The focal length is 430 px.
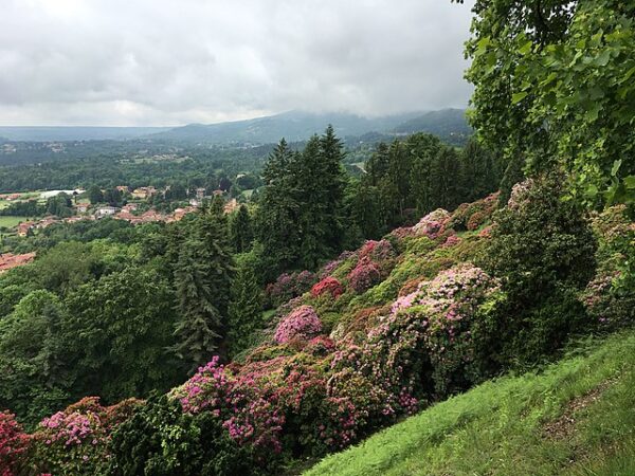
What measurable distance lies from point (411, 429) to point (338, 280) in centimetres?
1402

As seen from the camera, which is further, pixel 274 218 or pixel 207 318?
pixel 274 218

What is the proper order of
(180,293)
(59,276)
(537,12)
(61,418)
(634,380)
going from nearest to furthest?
(634,380) → (537,12) → (61,418) → (180,293) → (59,276)

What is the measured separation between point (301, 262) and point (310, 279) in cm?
423

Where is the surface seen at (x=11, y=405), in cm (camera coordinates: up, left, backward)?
(-753, 1375, -1917)

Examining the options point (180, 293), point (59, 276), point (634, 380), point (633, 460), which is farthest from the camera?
point (59, 276)

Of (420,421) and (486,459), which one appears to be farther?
(420,421)

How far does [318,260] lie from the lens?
3098 centimetres

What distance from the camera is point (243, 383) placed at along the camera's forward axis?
10.0 m

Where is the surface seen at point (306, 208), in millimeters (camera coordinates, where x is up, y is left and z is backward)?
(2189, 836, -32125)

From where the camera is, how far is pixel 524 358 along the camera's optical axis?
26.0 feet

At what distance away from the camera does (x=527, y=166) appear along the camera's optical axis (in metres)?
7.44

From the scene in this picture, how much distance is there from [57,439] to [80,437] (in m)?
0.48

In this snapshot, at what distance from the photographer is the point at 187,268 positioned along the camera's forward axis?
22.8 m

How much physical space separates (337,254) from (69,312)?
18.2m

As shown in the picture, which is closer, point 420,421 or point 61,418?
point 420,421

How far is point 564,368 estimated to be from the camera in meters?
6.90

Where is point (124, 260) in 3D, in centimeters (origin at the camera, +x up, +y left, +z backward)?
(-222, 1886, -4172)

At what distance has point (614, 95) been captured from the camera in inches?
115

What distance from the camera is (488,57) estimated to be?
2.89 metres

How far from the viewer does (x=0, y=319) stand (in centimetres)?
2886

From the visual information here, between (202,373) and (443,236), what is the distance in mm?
14544

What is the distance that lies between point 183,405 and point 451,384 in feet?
19.9
